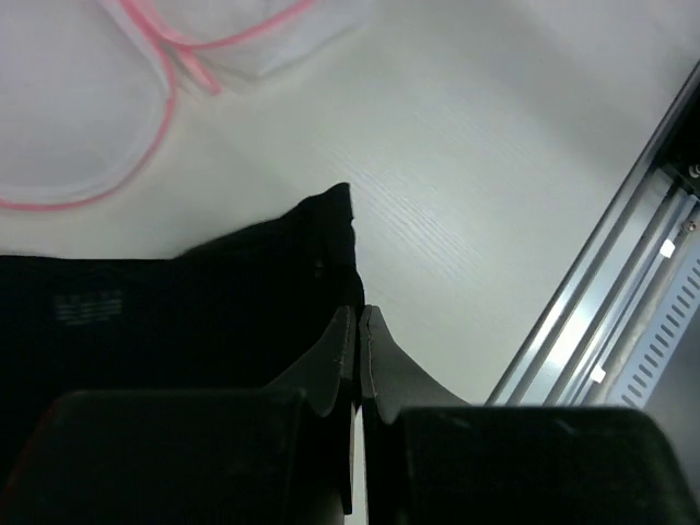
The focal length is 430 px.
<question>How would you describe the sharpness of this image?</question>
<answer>The image is somewhat soft and lacks crisp detail.</answer>
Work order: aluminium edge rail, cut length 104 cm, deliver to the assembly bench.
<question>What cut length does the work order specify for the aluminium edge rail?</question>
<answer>The work order specifies a cut length of 104 cm.</answer>
<question>0.4 meters: is the point at [165, 316] farther than that from the camera? Return a boolean.</question>
<answer>False</answer>
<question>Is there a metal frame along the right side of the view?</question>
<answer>Yes, there is.</answer>
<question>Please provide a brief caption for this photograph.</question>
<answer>Gripper at a black cloth</answer>
